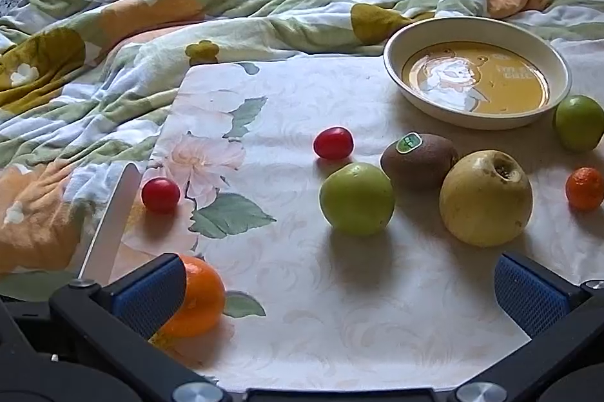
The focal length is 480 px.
- With sorted(objs, key=lambda o: o.x), would the bowl @ (419, 36) appear before or after a detection at the image's centre column?
Options: after | before
- after
- Suppose the arm on whichever side of the frame is closer handles the kiwi @ (416, 161). Is that the right-side arm?
Options: yes | no
- yes
